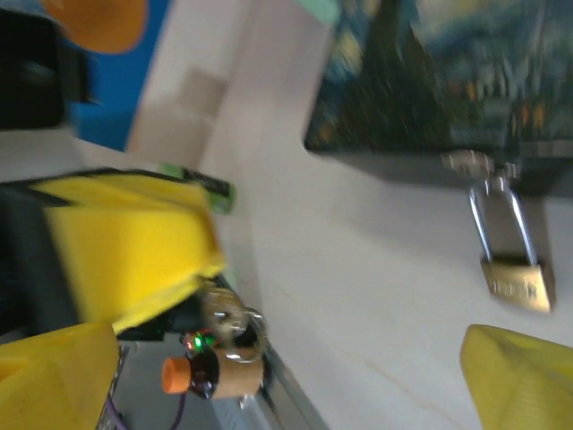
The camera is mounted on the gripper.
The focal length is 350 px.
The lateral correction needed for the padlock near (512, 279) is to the right.
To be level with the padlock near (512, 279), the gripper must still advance 75 mm.
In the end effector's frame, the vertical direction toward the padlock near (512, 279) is down.
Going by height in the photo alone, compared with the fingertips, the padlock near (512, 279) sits higher.
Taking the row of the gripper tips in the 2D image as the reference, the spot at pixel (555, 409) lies below it.
